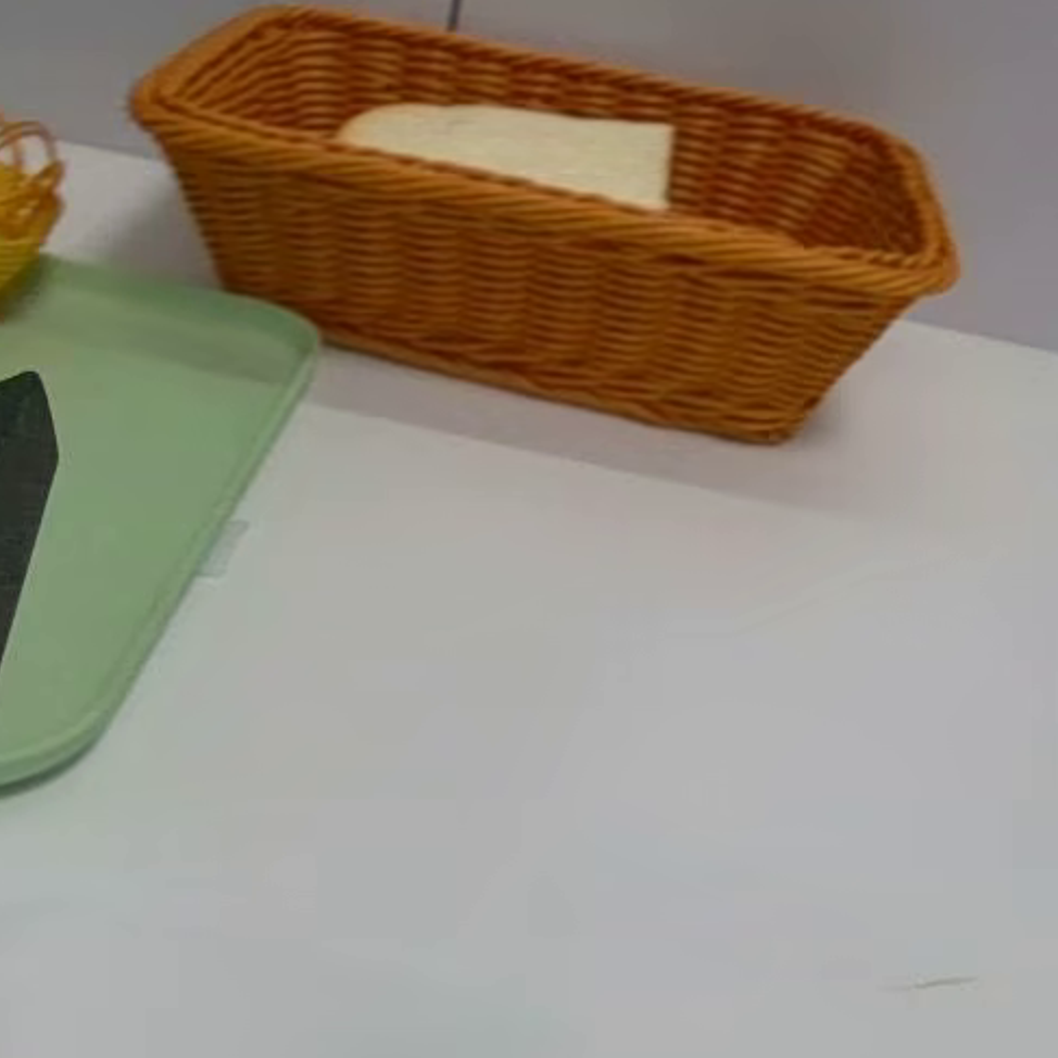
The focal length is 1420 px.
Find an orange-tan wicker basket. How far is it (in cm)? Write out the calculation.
Pixel: (691, 313)
Opposite edges: (156, 140), (910, 304)
Apparent span = √((910 - 156)² + (304 - 140)²) = 772 px
True span ≈ 25.3 cm
Depth = focal length · true span / apparent span = 1420 · 25.3 / 772 = 46.5 cm
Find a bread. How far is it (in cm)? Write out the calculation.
Pixel: (568, 150)
Opposite edges: (348, 122), (668, 168)
Apparent span = √((668 - 348)² + (168 - 122)²) = 323 px
True span ≈ 13.1 cm
Depth = focal length · true span / apparent span = 1420 · 13.1 / 323 = 57.6 cm
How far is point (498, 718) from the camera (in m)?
0.36
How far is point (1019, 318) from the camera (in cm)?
65.4
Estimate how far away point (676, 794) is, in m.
0.35
